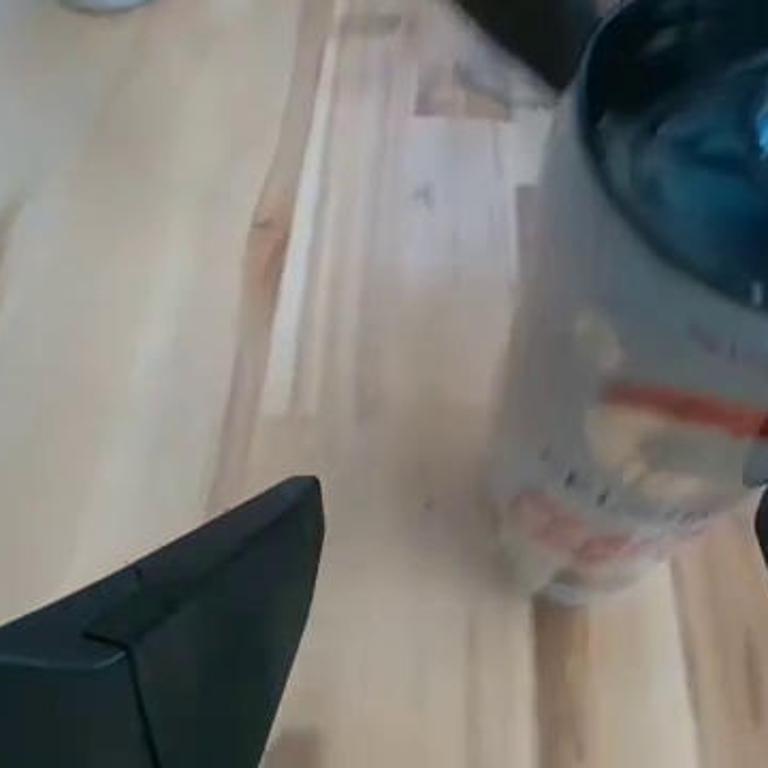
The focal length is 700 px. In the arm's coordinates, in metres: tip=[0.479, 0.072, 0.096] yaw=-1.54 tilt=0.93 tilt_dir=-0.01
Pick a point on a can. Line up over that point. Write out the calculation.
Can: pixel (749, 321)
Spot straight below the gripper: (498, 643)
Gap right in the picture ≈ 0.018 m
Gap up in the picture ≈ 0.006 m
Picture right, in the arm's axes = (cos(yaw), sin(yaw)) = (cos(-1.54), sin(-1.54)) = (0.031, -1.000)
Picture up, in the arm's axes = (-sin(yaw), cos(yaw)) = (1.000, 0.031)
Move = gap right * picture right + gap up * picture up = 0.018 * (0.031, -1.000) + 0.006 * (1.000, 0.031) = (0.007, -0.018) m
Goal = tip + move = (0.479, 0.072) + (0.007, -0.018) = (0.486, 0.054) m
Distance to move = sqrt(0.007^2 + (-0.018)^2) = 0.019 m
Lined up already (within 0.02 m)? 0.019 < 0.02, so yes
